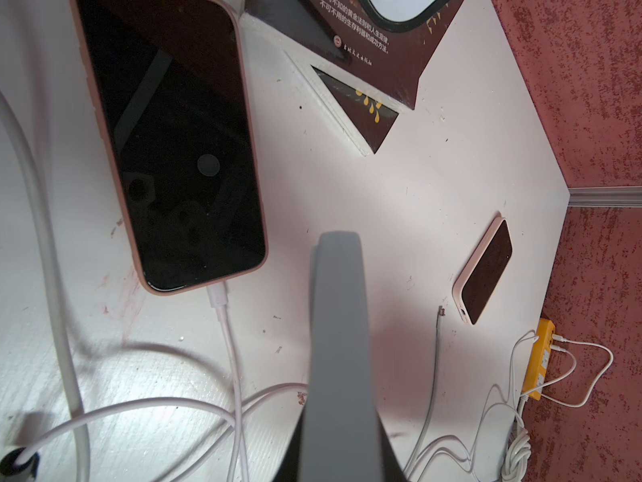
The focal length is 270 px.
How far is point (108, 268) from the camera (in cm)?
14.3
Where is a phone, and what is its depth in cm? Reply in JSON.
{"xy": [474, 286], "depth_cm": 36.7}
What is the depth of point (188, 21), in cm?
14.4
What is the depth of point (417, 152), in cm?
28.4
